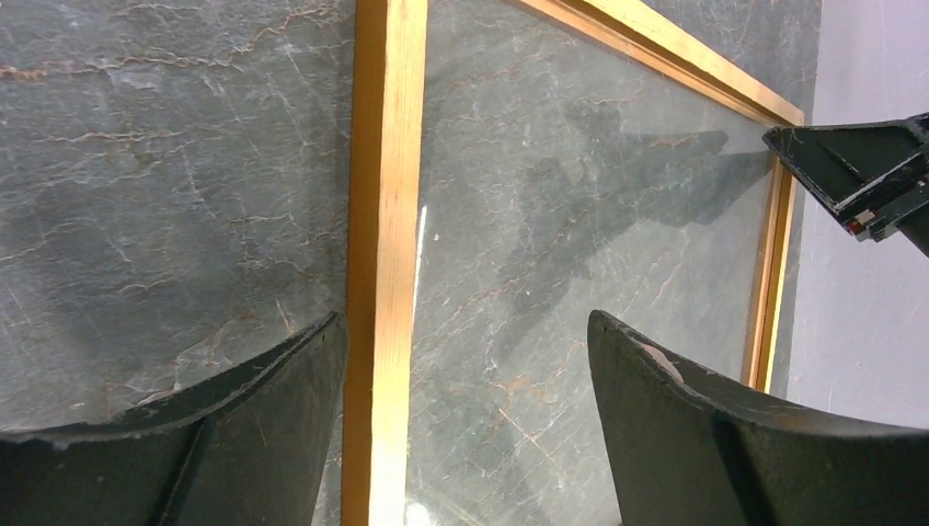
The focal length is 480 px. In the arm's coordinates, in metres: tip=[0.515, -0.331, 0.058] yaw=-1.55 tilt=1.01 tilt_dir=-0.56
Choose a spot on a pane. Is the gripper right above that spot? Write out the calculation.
Pane: at (595, 194)
Spot straight below the gripper: (421, 313)
Gap right in the image ≈ 0.127 m
Gap up in the image ≈ 0.045 m
Image right, in the arm's axes = (cos(yaw), sin(yaw)) = (cos(-1.55), sin(-1.55)) = (0.021, -1.000)
Image up, in the arm's axes = (-sin(yaw), cos(yaw)) = (1.000, 0.021)
Move = gap right × image right + gap up × image up = 0.127 × (0.021, -1.000) + 0.045 × (1.000, 0.021) = (0.048, -0.126) m
New position = tip + move = (0.515, -0.331) + (0.048, -0.126) = (0.563, -0.457) m
Length of the move = √(0.048² + (-0.126)²) = 0.135 m
Lined up (within 0.02 m)? 0.135 ≥ 0.02, so no
